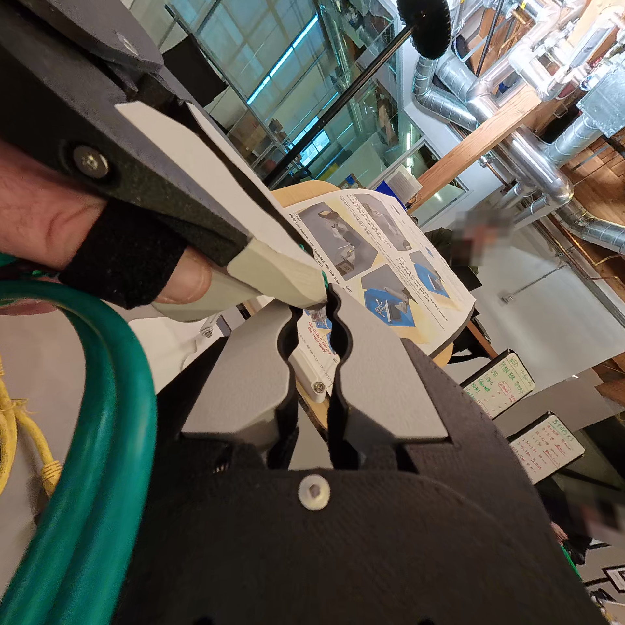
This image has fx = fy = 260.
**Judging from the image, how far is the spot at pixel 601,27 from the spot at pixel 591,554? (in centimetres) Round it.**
415 cm.

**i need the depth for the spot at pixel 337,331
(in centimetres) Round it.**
10 cm.

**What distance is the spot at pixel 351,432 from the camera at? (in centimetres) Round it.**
7 cm.

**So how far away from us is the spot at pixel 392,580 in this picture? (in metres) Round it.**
0.04 m.

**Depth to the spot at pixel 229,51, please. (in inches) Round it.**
177 in.

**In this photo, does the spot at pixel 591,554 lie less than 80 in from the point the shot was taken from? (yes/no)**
No.

